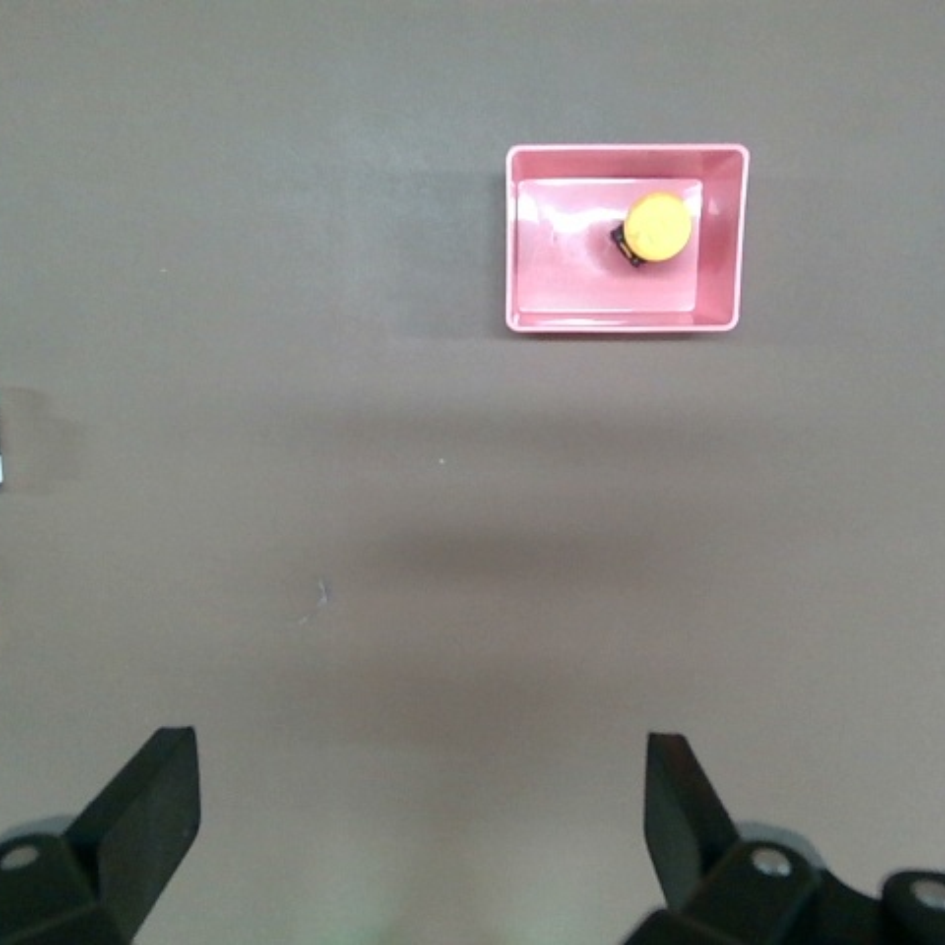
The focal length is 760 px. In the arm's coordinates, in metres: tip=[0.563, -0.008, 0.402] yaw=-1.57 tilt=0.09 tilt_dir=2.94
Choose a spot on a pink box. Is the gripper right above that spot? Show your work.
Pink box: at (567, 191)
Going straight down, the gripper lands at: (469, 444)
Gap right in the picture ~ 0.069 m
Gap up in the picture ~ 0.176 m
Picture right, in the arm's axes = (cos(yaw), sin(yaw)) = (cos(-1.57), sin(-1.57)) = (0.001, -1.000)
Picture up, in the arm's axes = (-sin(yaw), cos(yaw)) = (1.000, 0.001)
Move = gap right * picture right + gap up * picture up = 0.069 * (0.001, -1.000) + 0.176 * (1.000, 0.001) = (0.176, -0.069) m
Goal = tip + move = (0.563, -0.008) + (0.176, -0.069) = (0.739, -0.077) m
Length of the move = sqrt(0.176**2 + (-0.069)**2) = 0.189 m
Lined up (within 0.02 m)? 0.189 >= 0.02, so no
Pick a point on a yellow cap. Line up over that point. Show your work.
Yellow cap: at (656, 227)
Going straight down, the gripper lands at: (469, 444)
Gap right in the picture ~ 0.112 m
Gap up in the picture ~ 0.143 m
Picture right, in the arm's axes = (cos(yaw), sin(yaw)) = (cos(-1.57), sin(-1.57)) = (0.001, -1.000)
Picture up, in the arm's axes = (-sin(yaw), cos(yaw)) = (1.000, 0.001)
Move = gap right * picture right + gap up * picture up = 0.112 * (0.001, -1.000) + 0.143 * (1.000, 0.001) = (0.143, -0.112) m
Goal = tip + move = (0.563, -0.008) + (0.143, -0.112) = (0.706, -0.120) m
Length of the move = sqrt(0.143**2 + (-0.112)**2) = 0.182 m
Already lined up (within 0.02 m)? 0.182 >= 0.02, so no
